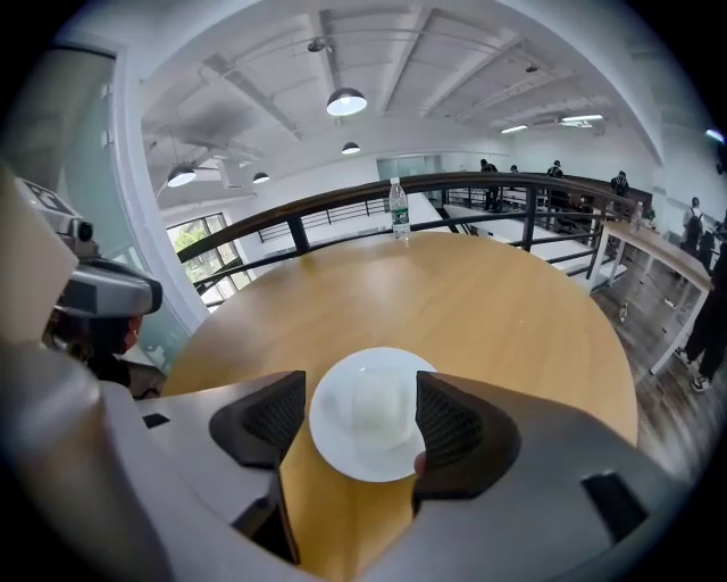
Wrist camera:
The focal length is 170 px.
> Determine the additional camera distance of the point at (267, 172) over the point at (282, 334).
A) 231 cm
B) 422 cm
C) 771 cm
B)
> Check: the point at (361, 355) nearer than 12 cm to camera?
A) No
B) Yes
A)
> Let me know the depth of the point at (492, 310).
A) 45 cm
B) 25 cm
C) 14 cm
B)
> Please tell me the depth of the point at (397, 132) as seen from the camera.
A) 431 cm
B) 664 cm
A)
